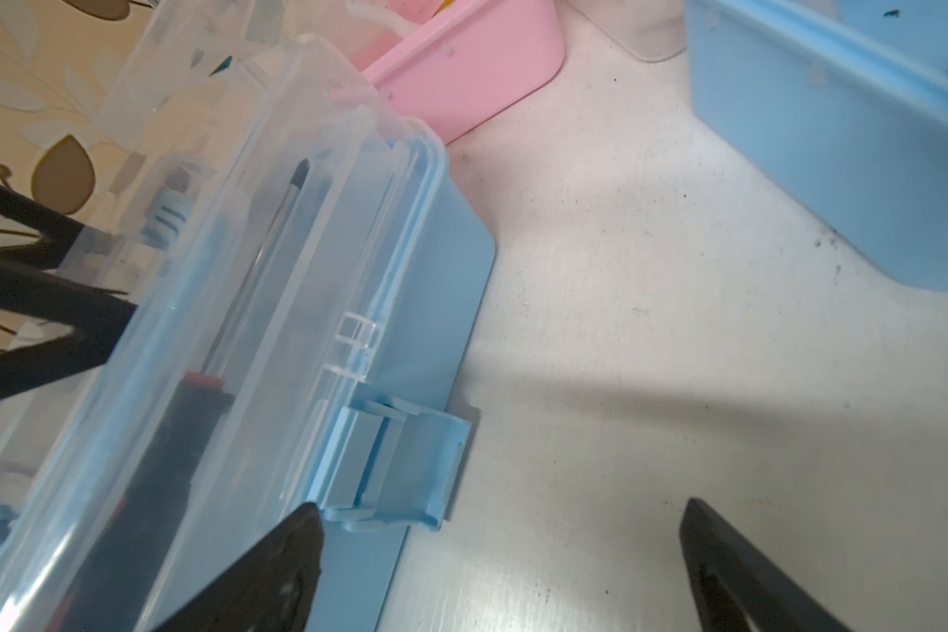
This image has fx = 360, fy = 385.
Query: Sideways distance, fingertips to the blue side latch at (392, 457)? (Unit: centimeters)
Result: Left by 4.0 centimeters
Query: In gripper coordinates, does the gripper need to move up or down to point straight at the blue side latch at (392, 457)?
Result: Down
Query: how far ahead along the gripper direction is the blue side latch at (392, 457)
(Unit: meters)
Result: 0.048 meters
